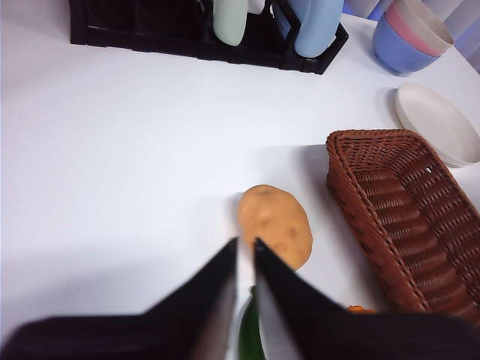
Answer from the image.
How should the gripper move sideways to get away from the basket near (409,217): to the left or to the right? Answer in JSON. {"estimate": "left"}
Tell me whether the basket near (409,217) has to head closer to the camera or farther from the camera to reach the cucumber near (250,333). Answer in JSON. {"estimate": "closer"}
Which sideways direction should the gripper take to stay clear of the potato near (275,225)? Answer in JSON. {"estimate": "left"}
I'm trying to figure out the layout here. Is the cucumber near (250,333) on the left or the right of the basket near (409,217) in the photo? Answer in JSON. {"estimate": "left"}
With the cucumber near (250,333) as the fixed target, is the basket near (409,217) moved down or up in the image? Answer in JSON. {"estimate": "down"}
